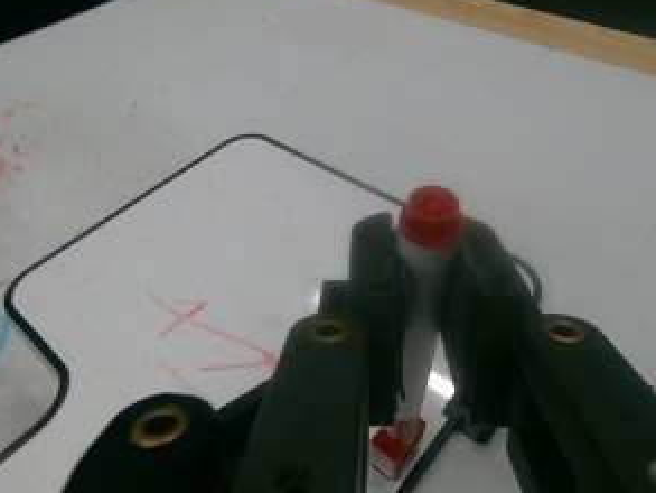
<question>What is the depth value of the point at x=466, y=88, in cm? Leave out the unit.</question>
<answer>32.1</answer>
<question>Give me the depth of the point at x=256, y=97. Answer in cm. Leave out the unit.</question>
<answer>34.3</answer>
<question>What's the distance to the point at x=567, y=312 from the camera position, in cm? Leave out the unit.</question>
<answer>19.7</answer>
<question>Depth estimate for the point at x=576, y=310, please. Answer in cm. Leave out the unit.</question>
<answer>19.8</answer>
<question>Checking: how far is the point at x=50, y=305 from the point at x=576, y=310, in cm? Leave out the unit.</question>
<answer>23.3</answer>
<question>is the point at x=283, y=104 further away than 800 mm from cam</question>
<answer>no</answer>
